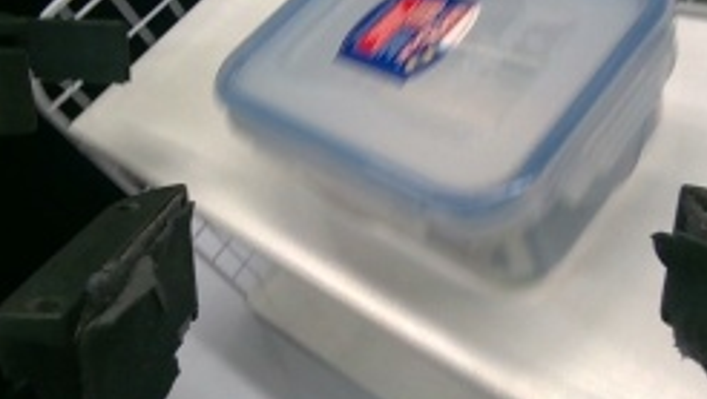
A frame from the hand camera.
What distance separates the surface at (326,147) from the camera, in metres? 0.18
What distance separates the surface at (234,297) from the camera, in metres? 0.49
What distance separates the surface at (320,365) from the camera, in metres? 0.43
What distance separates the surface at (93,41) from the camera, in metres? 0.24
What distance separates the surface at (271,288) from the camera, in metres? 0.47
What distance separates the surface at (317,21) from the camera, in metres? 0.22
